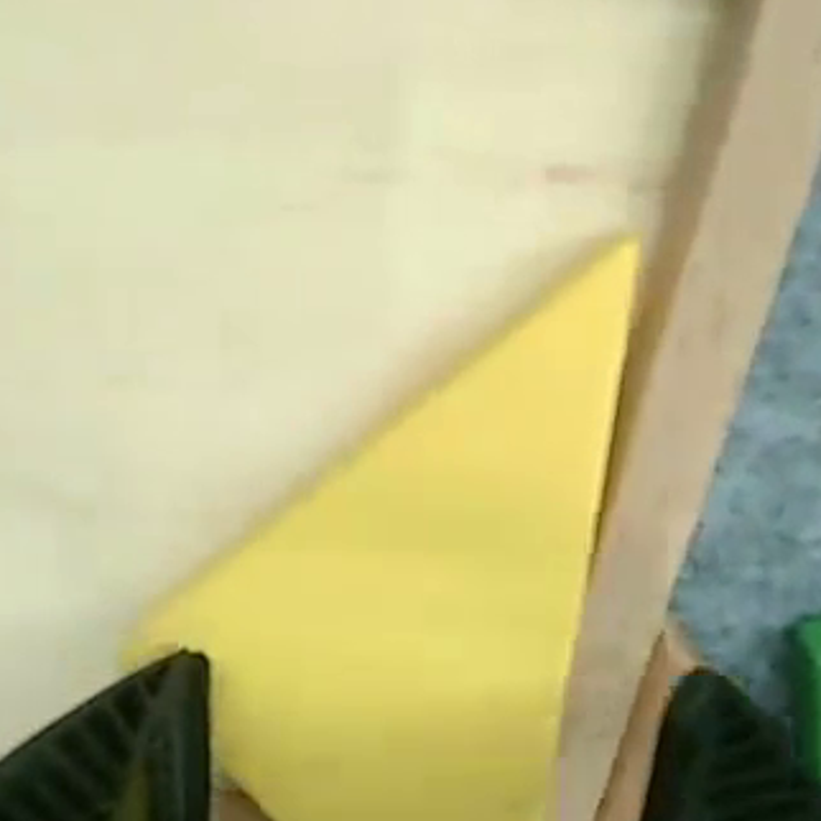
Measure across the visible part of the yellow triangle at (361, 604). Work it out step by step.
Physical size: about 4.1 cm
Edges: (198, 576), (574, 641)
Apparent size = sqrt((574 - 198)^2 + (641 - 576)^2) = 382 px
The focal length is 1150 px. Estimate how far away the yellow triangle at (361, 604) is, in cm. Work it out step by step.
Depth = focal length * physical size / apparent size = 1150 * 4.1 / 382 = 12.3 cm
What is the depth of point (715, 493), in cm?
12.7
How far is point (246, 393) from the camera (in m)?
0.119
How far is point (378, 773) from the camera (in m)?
0.131
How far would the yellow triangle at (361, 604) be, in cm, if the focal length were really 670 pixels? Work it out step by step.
Depth = focal length * physical size / apparent size = 670 * 4.1 / 382 = 7.2 cm
